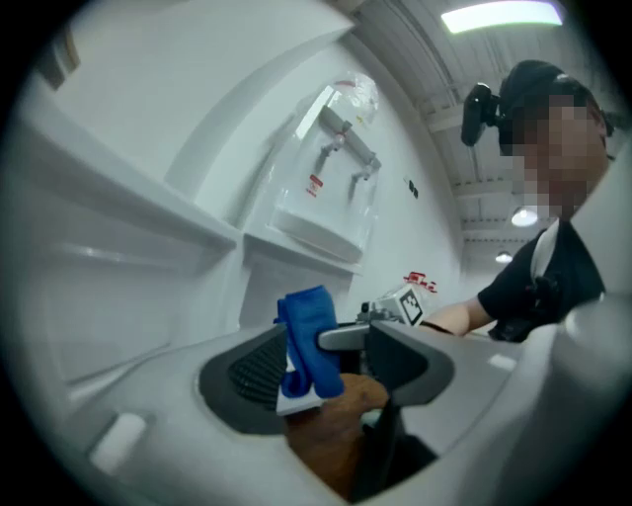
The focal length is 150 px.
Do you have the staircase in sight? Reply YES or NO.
NO

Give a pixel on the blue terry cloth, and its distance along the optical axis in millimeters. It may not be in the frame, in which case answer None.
(308, 337), 170 millimetres

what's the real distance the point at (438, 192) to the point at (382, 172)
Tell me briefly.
distance from the point at (438, 192) to the point at (382, 172) is roughly 2088 millimetres

